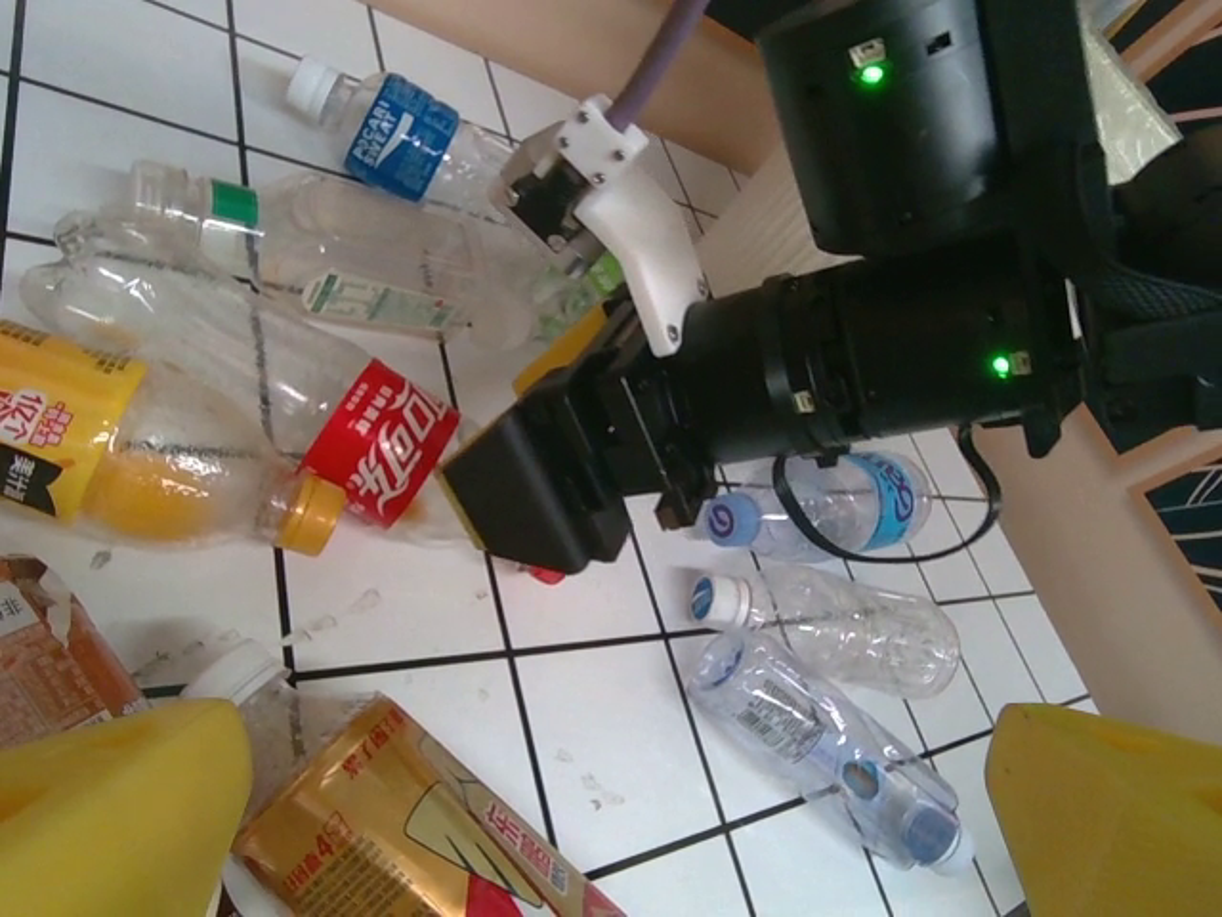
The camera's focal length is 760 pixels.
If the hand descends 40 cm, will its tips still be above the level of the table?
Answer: no
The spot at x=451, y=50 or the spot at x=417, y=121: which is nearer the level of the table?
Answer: the spot at x=451, y=50
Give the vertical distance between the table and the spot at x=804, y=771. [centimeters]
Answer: about 2.8 cm
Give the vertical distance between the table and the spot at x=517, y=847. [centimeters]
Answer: about 6.1 cm
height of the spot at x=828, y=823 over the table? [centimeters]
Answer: about 0.0 cm
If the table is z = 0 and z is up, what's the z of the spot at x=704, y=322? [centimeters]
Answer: about 18.8 cm
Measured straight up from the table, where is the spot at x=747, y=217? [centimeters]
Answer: about 9.4 cm
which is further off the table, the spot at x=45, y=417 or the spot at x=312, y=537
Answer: the spot at x=45, y=417
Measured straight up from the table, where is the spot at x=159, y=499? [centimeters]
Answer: about 4.0 cm
